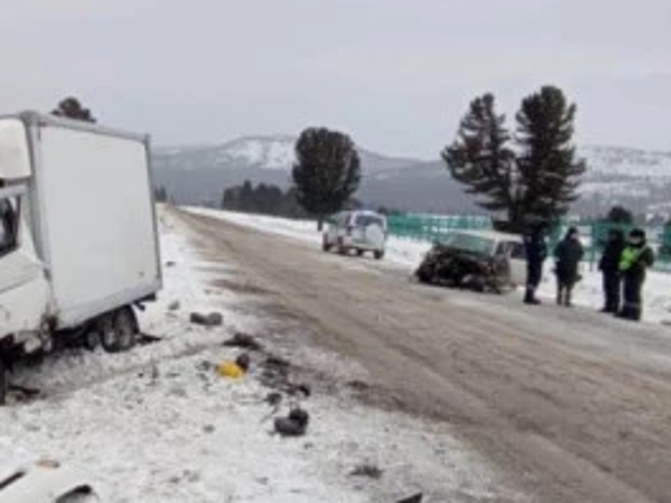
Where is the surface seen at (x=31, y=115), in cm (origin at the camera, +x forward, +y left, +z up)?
(756, 285, 127)

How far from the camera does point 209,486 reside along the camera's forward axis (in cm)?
534

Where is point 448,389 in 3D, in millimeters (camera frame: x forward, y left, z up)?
(9231, -1118, -1417)

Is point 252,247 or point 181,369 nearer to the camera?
point 181,369

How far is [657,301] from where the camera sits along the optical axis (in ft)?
73.3

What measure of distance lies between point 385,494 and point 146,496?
1559 millimetres

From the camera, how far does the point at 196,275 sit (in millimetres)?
19690

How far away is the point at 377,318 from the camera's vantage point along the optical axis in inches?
577

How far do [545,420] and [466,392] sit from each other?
113 centimetres

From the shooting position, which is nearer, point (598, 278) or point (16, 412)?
point (16, 412)

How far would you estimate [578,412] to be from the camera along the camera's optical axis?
28.3 ft

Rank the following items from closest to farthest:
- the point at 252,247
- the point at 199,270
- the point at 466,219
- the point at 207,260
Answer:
the point at 199,270, the point at 207,260, the point at 252,247, the point at 466,219

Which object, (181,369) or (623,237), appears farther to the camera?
(623,237)

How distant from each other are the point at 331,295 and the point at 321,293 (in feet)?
1.37

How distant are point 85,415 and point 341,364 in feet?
13.3

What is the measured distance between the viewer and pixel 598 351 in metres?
13.3

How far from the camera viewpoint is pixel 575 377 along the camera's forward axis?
1064cm

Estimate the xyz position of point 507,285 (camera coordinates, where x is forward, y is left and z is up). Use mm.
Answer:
(24255, -4508, -885)

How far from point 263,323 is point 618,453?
6.55m

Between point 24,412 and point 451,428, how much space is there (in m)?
3.59

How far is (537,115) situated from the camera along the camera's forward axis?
53.1 metres

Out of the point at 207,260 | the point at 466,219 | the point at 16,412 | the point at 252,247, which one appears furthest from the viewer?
the point at 466,219

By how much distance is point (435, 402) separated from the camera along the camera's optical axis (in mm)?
8586
